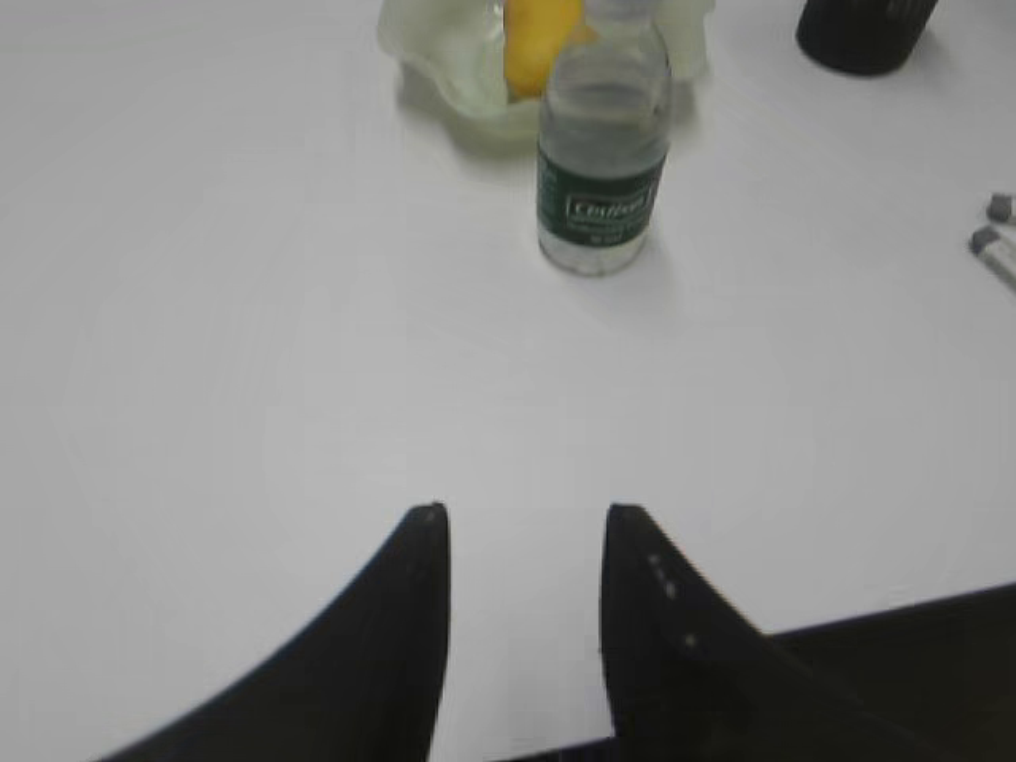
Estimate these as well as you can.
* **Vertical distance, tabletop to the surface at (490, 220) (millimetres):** 0
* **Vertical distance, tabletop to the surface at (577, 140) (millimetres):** 93
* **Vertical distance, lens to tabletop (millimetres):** 337
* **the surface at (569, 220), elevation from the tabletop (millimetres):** 44
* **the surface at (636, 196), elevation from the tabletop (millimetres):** 60
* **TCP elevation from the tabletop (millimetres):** 219
